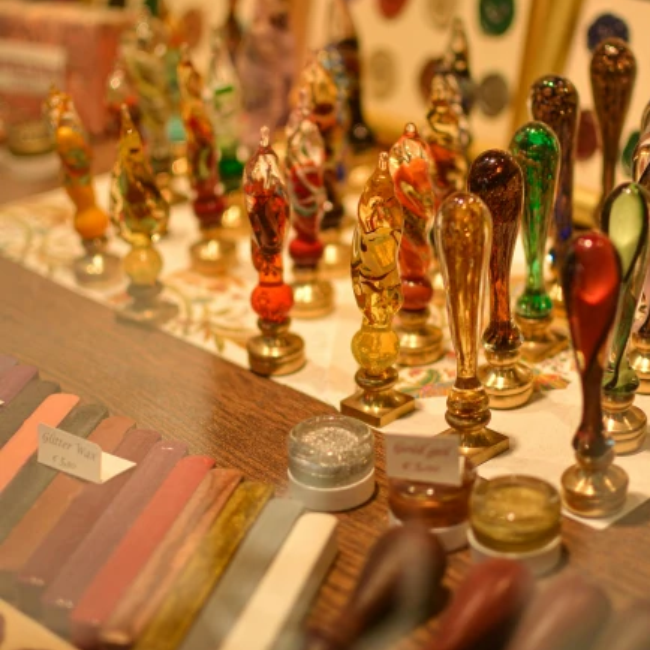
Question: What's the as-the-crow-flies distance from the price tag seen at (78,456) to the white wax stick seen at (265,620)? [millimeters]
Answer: ~110 mm

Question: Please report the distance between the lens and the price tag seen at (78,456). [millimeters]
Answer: 672 mm, roughly.

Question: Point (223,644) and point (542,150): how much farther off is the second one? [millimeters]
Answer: 130 mm, approximately.

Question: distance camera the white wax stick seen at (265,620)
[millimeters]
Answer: The white wax stick seen at (265,620) sits about 596 mm away.

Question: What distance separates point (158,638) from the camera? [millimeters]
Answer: 592 mm.

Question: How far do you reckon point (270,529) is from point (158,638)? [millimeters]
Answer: About 59 mm apart.

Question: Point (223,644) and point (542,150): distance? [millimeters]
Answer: About 227 mm.

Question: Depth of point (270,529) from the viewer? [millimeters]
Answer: Somewhere near 635 mm.

